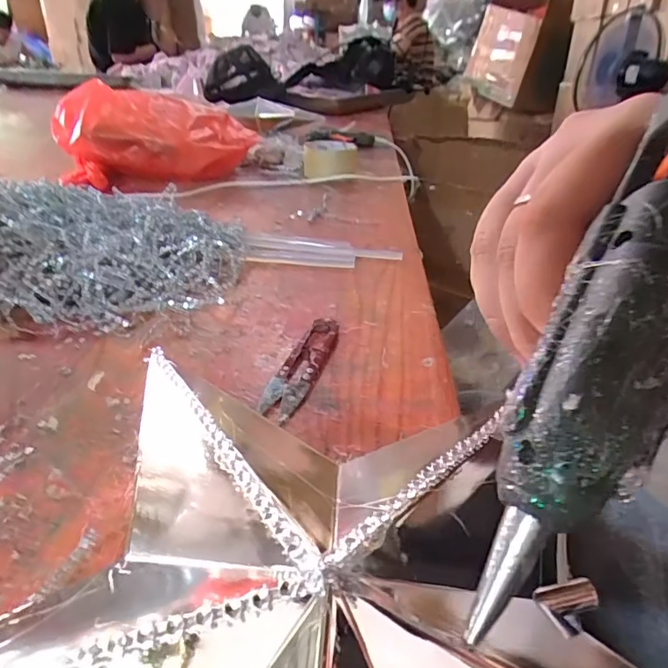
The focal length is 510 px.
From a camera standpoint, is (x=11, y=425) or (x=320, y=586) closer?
(x=320, y=586)

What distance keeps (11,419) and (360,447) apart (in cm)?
20.1

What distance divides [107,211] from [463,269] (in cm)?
76.6

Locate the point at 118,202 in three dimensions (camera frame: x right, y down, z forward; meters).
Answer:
(-0.210, -0.128, 0.501)

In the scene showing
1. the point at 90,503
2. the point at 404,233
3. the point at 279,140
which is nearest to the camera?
the point at 90,503

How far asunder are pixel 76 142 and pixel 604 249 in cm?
73.4

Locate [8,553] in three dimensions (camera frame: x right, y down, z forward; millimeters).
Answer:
(-141, 95, 222)

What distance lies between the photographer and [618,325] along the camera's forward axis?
0.318 feet

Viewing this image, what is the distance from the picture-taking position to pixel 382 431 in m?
0.298

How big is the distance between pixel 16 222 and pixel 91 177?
0.833ft

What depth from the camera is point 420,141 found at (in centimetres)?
136.6

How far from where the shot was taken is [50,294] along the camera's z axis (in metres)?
0.391

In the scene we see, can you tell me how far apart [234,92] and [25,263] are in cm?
93.8

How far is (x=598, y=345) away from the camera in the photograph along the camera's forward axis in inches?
3.85

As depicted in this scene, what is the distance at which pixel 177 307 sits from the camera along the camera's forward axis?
408mm

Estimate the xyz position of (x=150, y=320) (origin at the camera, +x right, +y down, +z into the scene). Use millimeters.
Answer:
(-141, -10, 393)

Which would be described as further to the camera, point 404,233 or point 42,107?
point 42,107

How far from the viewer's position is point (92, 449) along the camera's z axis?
27.8 cm

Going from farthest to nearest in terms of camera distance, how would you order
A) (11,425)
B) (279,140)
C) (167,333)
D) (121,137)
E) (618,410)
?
(279,140), (121,137), (167,333), (11,425), (618,410)

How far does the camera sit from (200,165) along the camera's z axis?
71.0 cm

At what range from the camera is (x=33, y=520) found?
0.238m

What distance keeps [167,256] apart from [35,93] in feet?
4.219

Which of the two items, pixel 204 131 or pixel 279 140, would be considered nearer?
pixel 204 131
